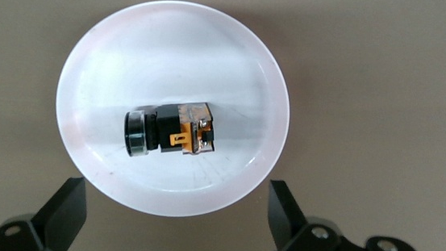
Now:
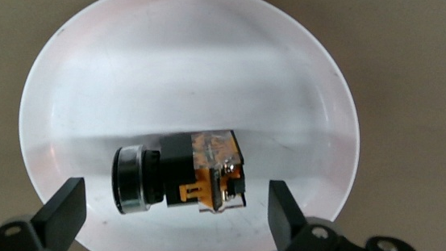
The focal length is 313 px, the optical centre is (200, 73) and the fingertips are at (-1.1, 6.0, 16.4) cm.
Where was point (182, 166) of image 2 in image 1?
[171, 121]
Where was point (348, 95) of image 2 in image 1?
[282, 80]
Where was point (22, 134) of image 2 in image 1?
[58, 103]
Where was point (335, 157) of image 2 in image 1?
[274, 122]
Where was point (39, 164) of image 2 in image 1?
[68, 125]
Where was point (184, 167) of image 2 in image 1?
[173, 122]
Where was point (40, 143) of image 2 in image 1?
[69, 110]
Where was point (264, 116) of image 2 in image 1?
[228, 94]
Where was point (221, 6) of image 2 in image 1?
[200, 18]
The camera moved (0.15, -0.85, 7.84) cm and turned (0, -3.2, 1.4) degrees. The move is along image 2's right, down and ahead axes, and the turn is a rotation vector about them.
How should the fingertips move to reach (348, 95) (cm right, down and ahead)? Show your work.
In image 1: (282, 80)
Lens distortion: small
Corrected for the turn = (282, 80) rotated by (0, 3.2, -1.4) degrees = (301, 78)
Parallax in x = 301 - 348 = -47 px
Pixels from centre = 301 - 200 = 101 px
Depth = (focal length * move right - pixels from centre * move ahead) / parallax = (313 * 0.15 - 101 * 7.84) / (-47) = (46.95 - 791.84) / (-47) = -744.89 / (-47) = 15.8 cm
Right of the camera = (x - centre x) * depth / focal length = (348 - 200) * 15.8 / 313 = 7.5 cm
Down from the camera = (y - centre y) * depth / focal length = (95 - 73) * 15.8 / 313 = 1.1 cm
Offset = (right, down, depth) - fingertips = (7.5, 1.1, 15.8) - (-1.1, 6.0, 16.4) = (8.6, -4.9, -0.6) cm
Between the fingers? no
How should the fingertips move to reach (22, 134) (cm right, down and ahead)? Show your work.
In image 1: (58, 103)
Lens distortion: small
Corrected for the turn = (58, 103) rotated by (0, 3.2, -1.4) degrees = (79, 105)
Parallax in x = 79 - 22 = 57 px
Pixels from centre = 79 - 200 = -121 px
Depth = (focal length * move right - pixels from centre * move ahead) / parallax = (313 * 0.15 - (-121) * 7.84) / 57 = (46.95 - (-948.64)) / 57 = 995.59 / 57 = 17.5 cm
Right of the camera = (x - centre x) * depth / focal length = (22 - 200) * 17.5 / 313 = -10.0 cm
Down from the camera = (y - centre y) * depth / focal length = (134 - 73) * 17.5 / 313 = 3.4 cm
Offset = (right, down, depth) - fingertips = (-10.0, 3.4, 17.5) - (-1.1, 6.0, 16.4) = (-8.9, -2.6, 1.1) cm
Between the fingers? no
